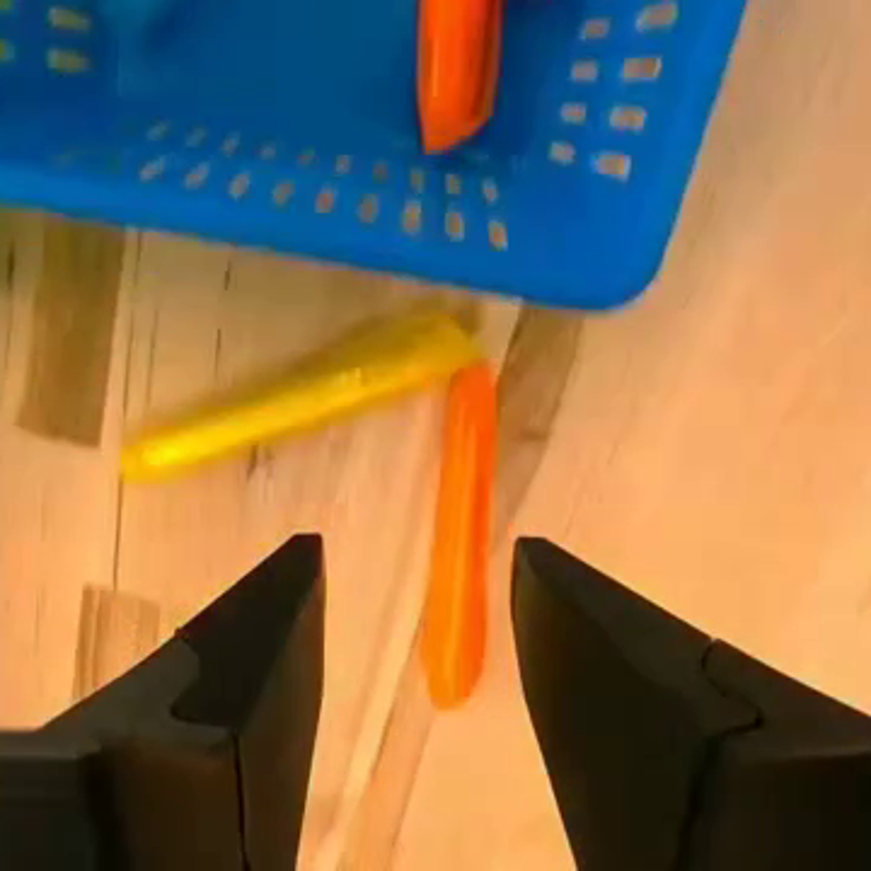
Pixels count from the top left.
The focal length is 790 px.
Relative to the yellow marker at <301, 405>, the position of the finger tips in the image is lower.
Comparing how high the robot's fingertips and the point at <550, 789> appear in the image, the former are higher.
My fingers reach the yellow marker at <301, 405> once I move 2 centimetres left, 0 centimetres up and 7 centimetres forward.
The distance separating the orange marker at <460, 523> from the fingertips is 8 centimetres.
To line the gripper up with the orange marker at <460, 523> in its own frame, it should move 1 centimetre right and 3 centimetres down.
